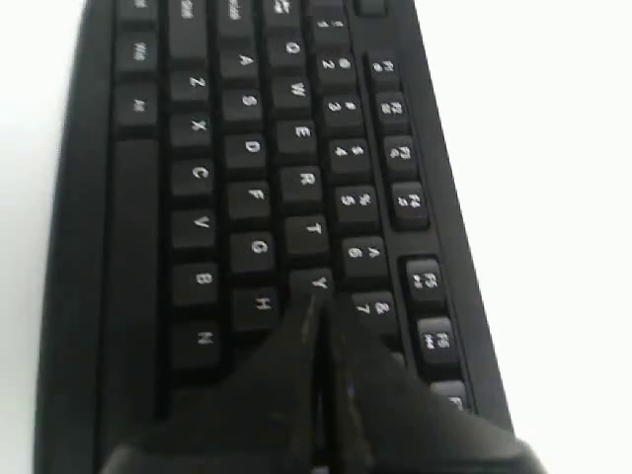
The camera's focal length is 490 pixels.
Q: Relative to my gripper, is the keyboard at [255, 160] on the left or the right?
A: left
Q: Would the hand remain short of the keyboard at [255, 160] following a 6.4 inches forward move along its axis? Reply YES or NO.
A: NO
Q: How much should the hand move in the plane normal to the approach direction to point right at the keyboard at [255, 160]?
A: left 0.9 inches, then up 1.3 inches
